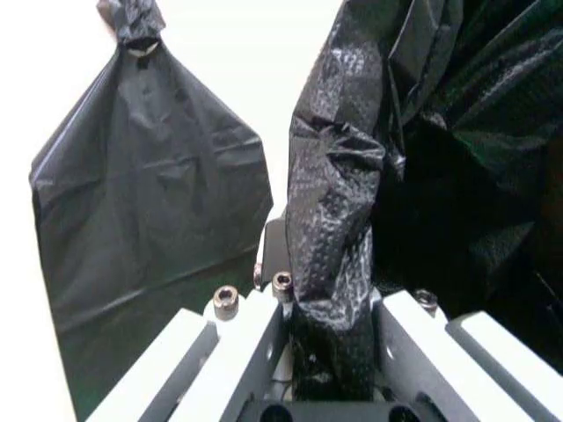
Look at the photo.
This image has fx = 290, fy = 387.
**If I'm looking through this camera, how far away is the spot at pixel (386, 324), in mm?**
Approximately 81 millimetres.

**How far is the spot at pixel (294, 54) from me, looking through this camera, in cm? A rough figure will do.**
Somewhere near 53 centimetres.

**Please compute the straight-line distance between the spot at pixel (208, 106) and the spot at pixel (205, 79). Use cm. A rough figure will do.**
Best guess: 4 centimetres.

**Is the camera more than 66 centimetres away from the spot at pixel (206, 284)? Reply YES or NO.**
NO

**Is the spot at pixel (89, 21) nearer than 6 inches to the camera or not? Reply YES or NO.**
NO

